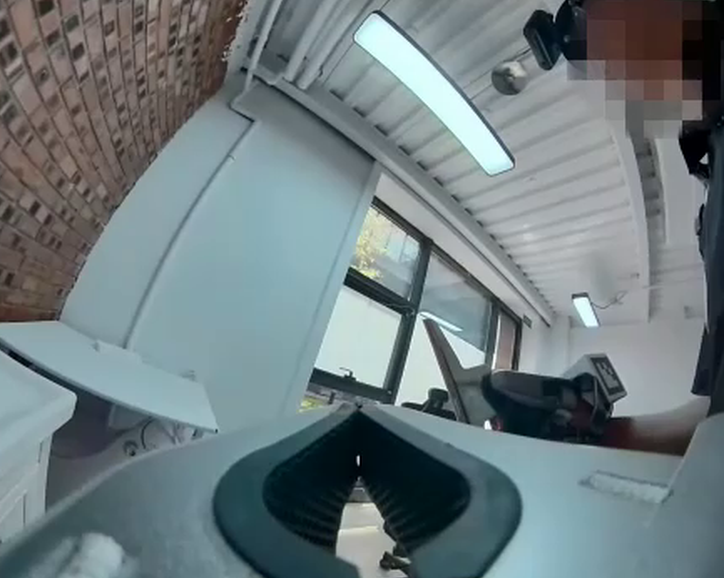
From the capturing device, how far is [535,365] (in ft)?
11.363

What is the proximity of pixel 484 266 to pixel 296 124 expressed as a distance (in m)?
2.442

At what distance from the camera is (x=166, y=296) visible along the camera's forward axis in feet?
3.467

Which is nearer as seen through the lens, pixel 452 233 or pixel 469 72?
pixel 469 72

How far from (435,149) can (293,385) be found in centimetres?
207.1

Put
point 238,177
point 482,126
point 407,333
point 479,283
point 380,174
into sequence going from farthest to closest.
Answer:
point 479,283 > point 407,333 > point 380,174 > point 238,177 > point 482,126

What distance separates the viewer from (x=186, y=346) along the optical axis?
1.086m

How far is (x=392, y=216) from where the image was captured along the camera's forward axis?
7.812 ft

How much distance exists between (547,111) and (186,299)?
249.3 centimetres

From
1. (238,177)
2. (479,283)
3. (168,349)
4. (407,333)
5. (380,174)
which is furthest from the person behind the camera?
(479,283)

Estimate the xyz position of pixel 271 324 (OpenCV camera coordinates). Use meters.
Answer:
(-0.504, 0.203, 1.356)

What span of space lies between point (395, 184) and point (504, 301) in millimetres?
2528

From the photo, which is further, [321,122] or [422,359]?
[422,359]

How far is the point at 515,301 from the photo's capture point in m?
3.351

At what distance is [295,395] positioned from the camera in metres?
1.363

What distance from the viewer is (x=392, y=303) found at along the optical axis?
2208mm

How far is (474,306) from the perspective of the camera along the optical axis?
312.3 centimetres

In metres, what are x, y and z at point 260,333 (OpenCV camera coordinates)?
(-0.558, 0.246, 1.314)

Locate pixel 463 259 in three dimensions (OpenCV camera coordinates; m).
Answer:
(1.178, -0.335, 2.805)

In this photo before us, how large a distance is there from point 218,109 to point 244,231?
33.91 inches

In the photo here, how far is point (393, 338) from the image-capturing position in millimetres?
2281

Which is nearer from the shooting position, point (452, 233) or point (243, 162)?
point (243, 162)

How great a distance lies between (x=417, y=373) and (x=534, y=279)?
227.2 cm
